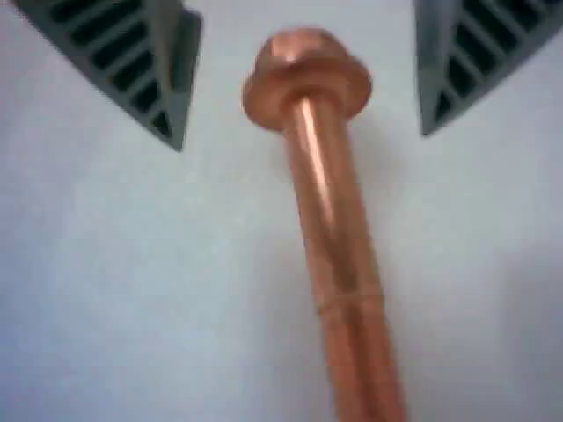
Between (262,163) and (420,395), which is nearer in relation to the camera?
(262,163)

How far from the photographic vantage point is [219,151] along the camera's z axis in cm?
13.2

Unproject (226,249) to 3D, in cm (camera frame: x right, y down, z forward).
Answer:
(-1.8, 1.7, 15.5)

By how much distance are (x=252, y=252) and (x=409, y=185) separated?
6.3 cm

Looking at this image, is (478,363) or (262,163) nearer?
(262,163)

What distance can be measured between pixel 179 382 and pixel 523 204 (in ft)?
0.572

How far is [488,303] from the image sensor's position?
17.0 cm

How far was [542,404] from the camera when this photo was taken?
210mm

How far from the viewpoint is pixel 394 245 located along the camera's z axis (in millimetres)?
153

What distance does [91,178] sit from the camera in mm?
138

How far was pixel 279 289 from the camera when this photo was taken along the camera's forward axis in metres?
0.167

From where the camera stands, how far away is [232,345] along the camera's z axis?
188 mm

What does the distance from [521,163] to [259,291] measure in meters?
0.107

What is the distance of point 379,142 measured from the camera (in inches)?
5.12

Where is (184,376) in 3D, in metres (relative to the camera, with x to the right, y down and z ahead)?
(-0.044, 0.086, 0.201)

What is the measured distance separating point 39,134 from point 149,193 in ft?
0.126
